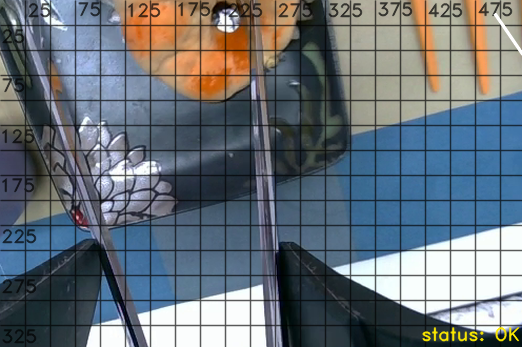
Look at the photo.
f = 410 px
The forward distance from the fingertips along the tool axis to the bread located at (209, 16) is 141 mm.
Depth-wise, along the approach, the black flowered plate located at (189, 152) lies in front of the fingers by 117 mm.
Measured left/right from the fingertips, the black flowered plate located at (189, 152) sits 5 mm left.
